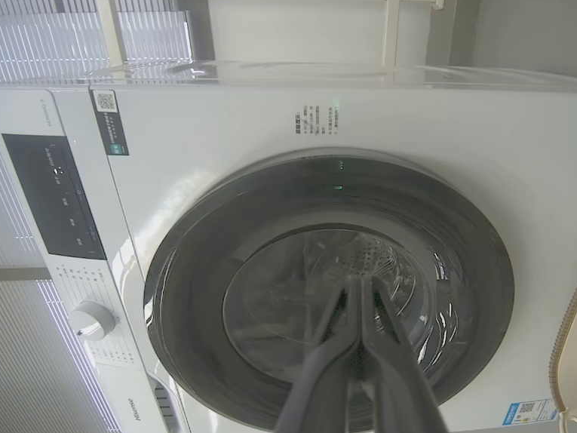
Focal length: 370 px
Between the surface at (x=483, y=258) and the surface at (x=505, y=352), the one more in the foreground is the surface at (x=483, y=258).
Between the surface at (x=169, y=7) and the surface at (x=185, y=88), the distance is 101 cm.
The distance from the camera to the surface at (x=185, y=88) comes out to 41 cm.
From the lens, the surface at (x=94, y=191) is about 46 cm away.
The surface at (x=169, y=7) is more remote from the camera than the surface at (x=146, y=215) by 78 cm.
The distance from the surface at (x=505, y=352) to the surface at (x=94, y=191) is 61 cm.
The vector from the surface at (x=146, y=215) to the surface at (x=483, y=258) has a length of 40 cm.
